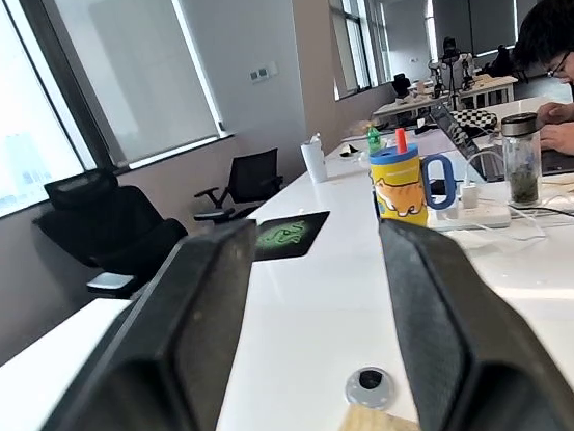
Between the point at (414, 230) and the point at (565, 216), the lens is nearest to the point at (414, 230).
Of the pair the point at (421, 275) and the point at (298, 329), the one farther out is the point at (298, 329).
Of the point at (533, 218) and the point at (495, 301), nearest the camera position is the point at (495, 301).
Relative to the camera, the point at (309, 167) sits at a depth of 1215 mm.
